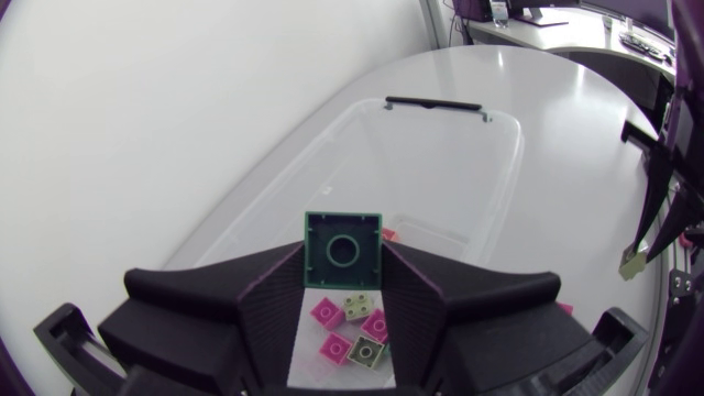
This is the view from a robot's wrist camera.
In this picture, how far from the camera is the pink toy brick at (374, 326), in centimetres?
23.7 centimeters
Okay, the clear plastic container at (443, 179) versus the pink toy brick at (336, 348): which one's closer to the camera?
the pink toy brick
